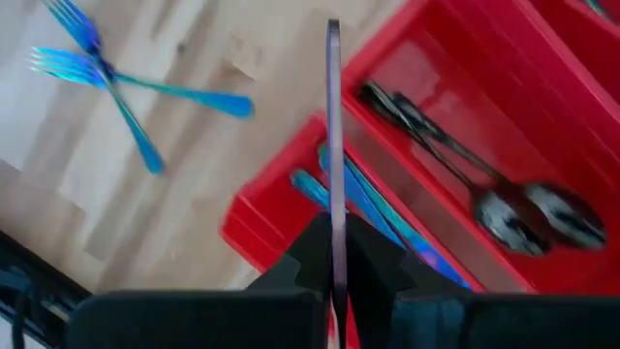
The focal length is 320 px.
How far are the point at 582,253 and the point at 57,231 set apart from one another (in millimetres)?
513

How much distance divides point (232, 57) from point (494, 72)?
0.224 m

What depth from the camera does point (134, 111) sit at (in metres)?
0.310

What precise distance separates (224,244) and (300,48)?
8.05 inches

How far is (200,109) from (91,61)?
11.7 centimetres

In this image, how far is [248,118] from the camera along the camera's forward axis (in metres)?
0.298

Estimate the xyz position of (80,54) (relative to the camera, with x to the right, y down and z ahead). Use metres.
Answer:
(-0.222, -0.115, 0.305)

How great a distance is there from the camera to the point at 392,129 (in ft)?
0.899

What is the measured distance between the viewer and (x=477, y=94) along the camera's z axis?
0.870 ft

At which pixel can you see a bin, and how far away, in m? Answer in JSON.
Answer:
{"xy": [290, 209], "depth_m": 0.275}

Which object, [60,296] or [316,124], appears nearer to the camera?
[316,124]

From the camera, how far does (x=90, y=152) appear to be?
31.9 cm

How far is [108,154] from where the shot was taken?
31.8 centimetres

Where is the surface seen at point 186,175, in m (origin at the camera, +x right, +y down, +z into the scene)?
(-0.122, 0.004, 0.314)

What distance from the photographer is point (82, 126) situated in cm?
31.6

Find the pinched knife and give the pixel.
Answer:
[333,145]

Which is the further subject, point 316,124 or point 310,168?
point 310,168

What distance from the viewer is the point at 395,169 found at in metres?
0.285

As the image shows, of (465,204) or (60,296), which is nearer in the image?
(465,204)
